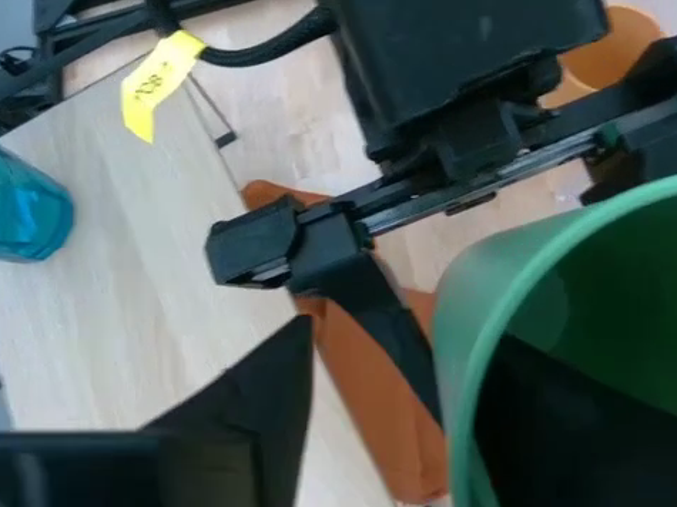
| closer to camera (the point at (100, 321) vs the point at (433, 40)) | the point at (433, 40) |
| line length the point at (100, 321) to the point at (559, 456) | 30.1 cm |
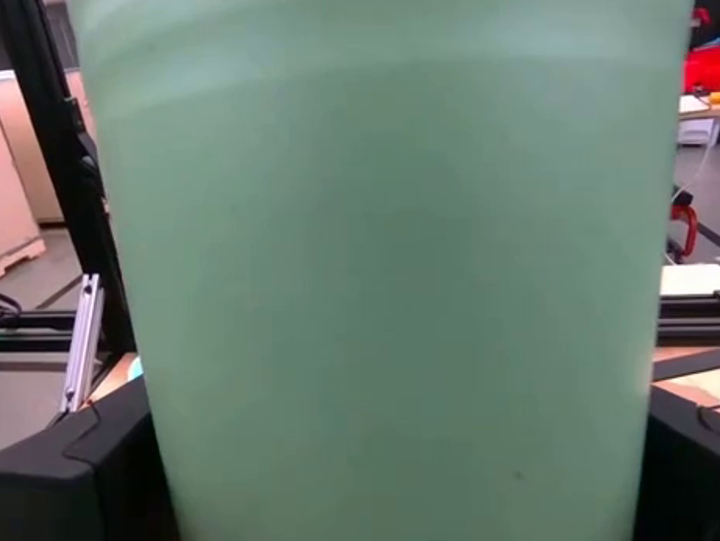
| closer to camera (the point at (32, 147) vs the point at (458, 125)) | the point at (458, 125) |
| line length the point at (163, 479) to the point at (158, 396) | 1.6 cm |
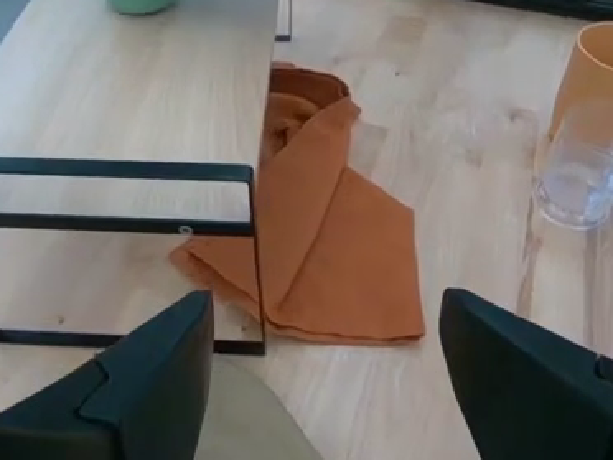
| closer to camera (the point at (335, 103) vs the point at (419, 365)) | the point at (419, 365) |
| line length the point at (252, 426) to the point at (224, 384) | 3.3 cm |
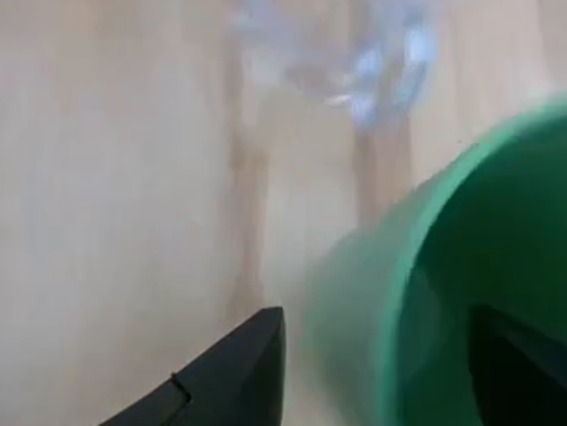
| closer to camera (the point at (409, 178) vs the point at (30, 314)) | the point at (30, 314) |
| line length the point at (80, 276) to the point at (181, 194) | 4.2 cm |
